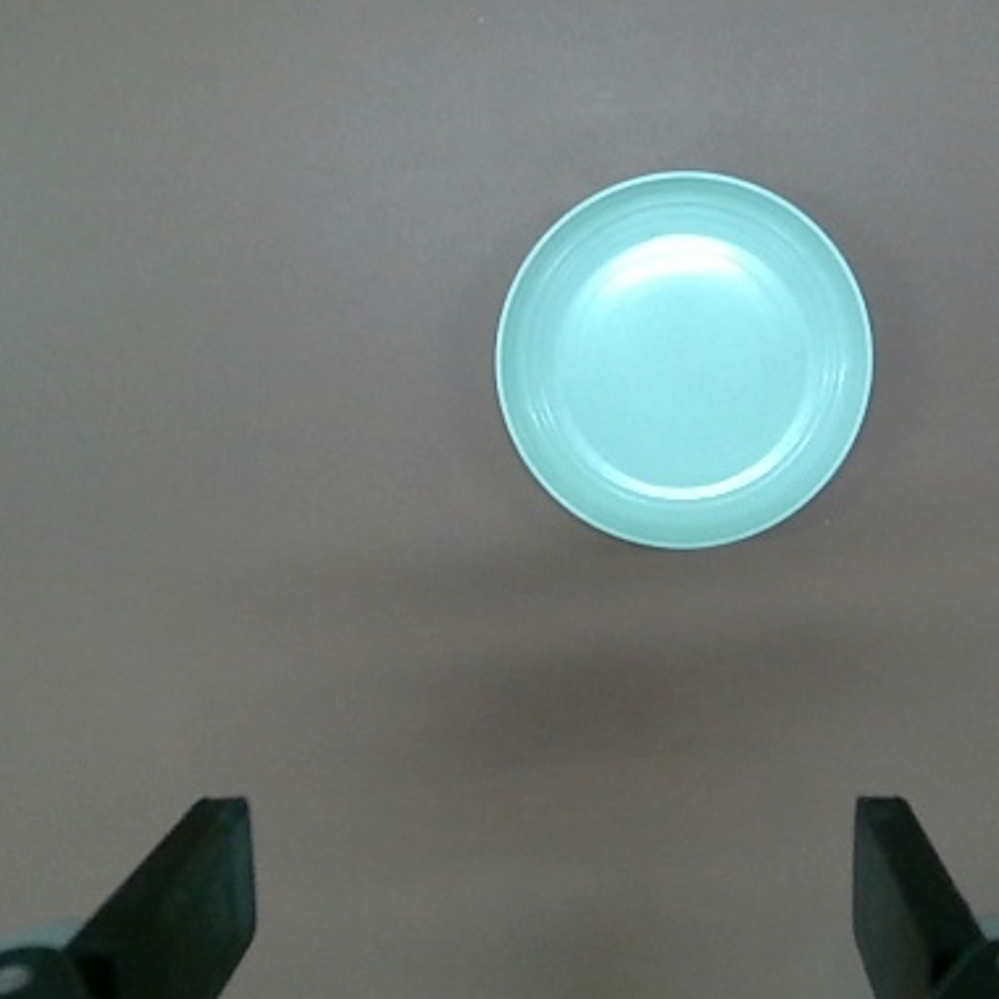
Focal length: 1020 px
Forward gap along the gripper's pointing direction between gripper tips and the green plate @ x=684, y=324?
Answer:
Approximately 39.8cm.
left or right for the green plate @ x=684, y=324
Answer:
Right!
